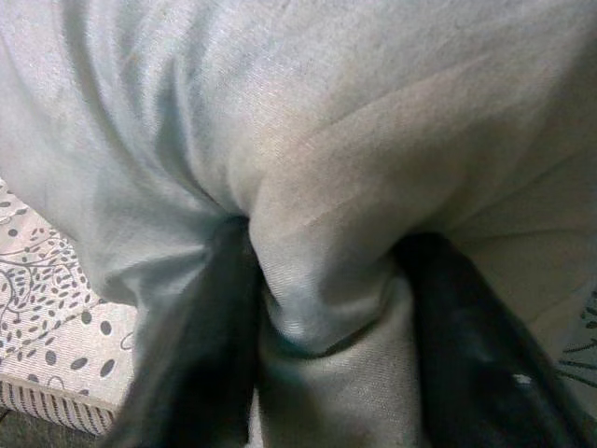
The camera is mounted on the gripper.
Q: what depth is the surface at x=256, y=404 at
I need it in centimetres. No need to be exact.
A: About 7 centimetres.
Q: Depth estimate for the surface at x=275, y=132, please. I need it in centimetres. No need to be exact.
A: It's about 6 centimetres away.
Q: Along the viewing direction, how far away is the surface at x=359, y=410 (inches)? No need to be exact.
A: Maybe 3 inches.
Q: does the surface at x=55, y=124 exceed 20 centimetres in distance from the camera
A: No
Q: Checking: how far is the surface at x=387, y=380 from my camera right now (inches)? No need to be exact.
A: The depth is 3 inches.
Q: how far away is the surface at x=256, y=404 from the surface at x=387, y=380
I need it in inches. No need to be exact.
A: approx 1 inch
